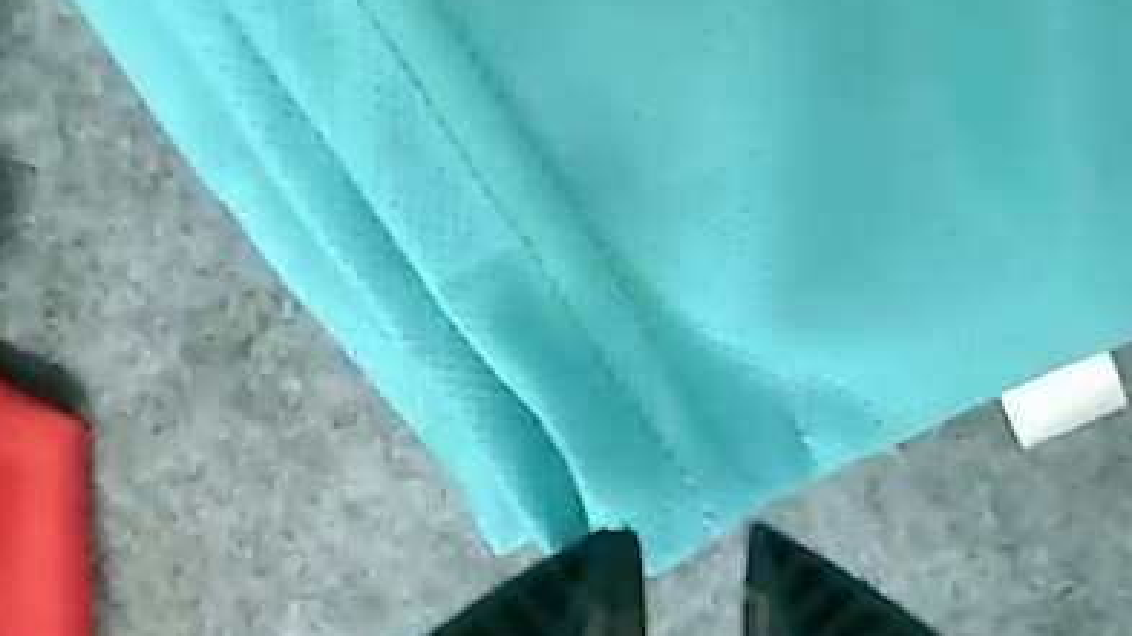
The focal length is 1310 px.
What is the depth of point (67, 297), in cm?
14.1
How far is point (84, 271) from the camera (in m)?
0.140
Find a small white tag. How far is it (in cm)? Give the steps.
Position in the image: (1067, 398)
Edges: (1008, 424), (1119, 377)
Apparent size = √((1119 − 1008)² + (424 − 377)²) = 121 px
True size ≈ 1.4 cm
Depth = focal length × true size / apparent size = 1310 × 1.4 / 121 = 15.2 cm
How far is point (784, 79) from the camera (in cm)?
13.9
